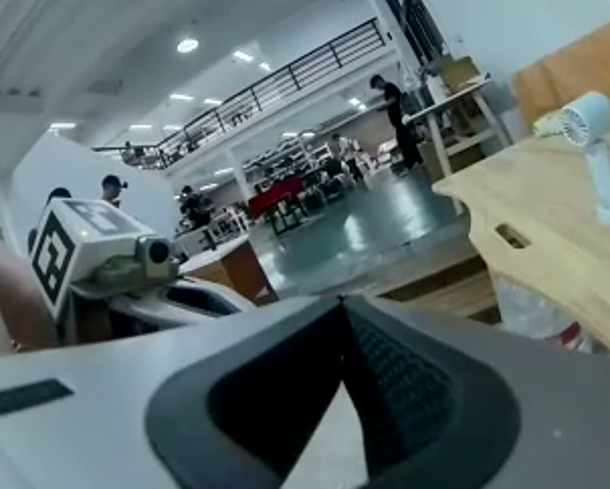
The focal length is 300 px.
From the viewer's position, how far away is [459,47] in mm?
2096

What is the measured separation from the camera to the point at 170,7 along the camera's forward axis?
1.88 m

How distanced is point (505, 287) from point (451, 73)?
5.521ft

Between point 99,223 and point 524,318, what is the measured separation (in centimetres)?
97.4

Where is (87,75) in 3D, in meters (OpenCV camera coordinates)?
(-2.072, -1.381, 2.262)

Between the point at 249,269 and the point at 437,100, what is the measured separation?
1.73m

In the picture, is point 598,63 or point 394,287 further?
point 394,287

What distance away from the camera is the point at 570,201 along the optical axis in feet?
1.35

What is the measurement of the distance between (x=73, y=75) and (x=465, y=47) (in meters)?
3.51

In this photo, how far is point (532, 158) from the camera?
0.71 metres

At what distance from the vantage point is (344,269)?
7.629 ft

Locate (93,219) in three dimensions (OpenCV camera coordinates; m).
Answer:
(-0.168, -0.011, 0.228)

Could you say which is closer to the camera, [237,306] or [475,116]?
[237,306]

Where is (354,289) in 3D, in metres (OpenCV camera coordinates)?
(0.304, 0.291, 1.959)

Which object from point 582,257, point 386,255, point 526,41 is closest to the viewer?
point 582,257

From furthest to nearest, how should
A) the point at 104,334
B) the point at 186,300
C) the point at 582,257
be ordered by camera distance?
the point at 582,257
the point at 186,300
the point at 104,334

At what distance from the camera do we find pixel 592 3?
54.2cm

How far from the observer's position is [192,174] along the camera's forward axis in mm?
5410

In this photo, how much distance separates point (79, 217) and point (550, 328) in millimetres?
1031

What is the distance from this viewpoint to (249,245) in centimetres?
232.3

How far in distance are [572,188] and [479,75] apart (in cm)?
173.2

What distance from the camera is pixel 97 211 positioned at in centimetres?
24.4

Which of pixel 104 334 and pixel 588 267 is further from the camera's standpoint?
pixel 588 267
